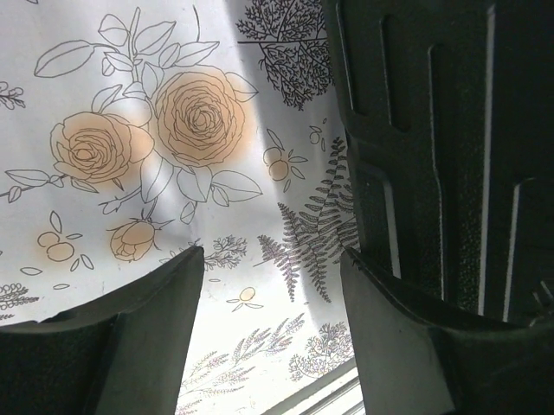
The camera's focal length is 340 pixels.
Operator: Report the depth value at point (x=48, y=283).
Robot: Maybe 0.13 m.
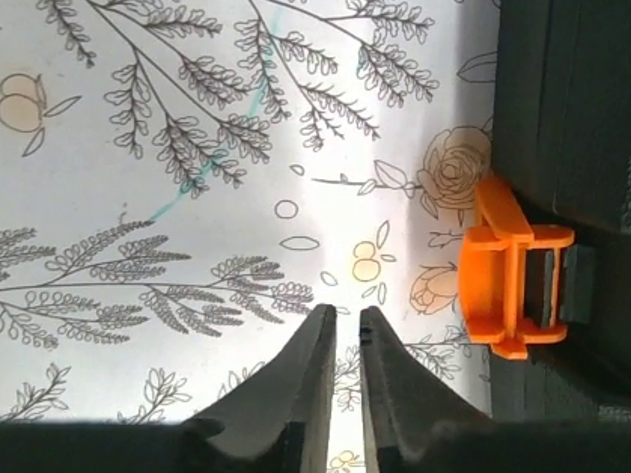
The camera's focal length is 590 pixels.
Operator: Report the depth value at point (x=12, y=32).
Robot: Maybe 0.14 m.
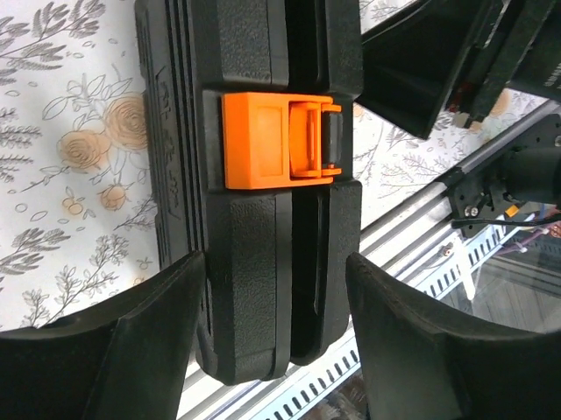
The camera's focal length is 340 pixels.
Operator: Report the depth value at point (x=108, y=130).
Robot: Maybe 0.24 m.
